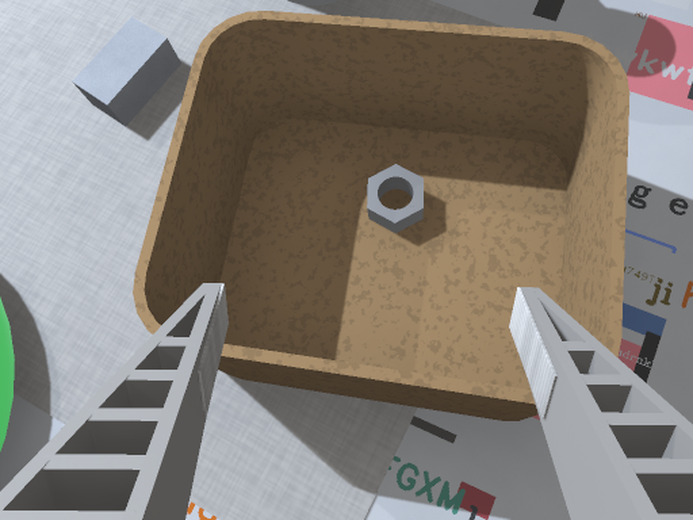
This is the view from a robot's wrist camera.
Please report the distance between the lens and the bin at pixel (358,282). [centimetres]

28.8

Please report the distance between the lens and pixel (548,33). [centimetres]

23.2

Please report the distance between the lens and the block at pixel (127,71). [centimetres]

31.5

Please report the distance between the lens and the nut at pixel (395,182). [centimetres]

29.3

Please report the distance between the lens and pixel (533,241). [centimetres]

28.6

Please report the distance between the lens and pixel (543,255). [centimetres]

28.3

